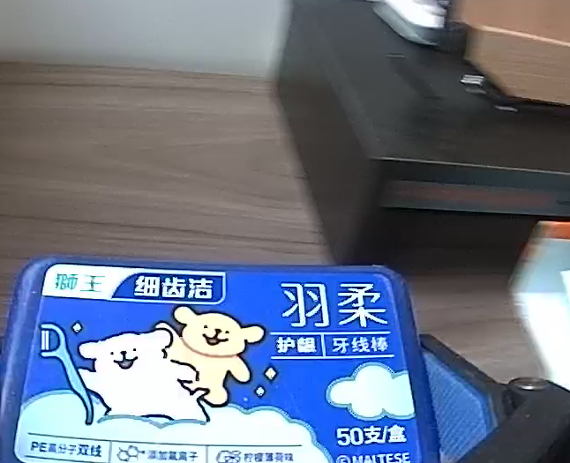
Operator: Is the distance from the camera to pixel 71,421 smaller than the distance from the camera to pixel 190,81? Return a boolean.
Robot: True
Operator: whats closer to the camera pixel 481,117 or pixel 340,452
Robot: Pixel 340,452.
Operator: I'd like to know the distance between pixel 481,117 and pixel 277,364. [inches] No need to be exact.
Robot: 10 inches.
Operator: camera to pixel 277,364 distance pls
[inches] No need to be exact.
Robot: 5 inches.
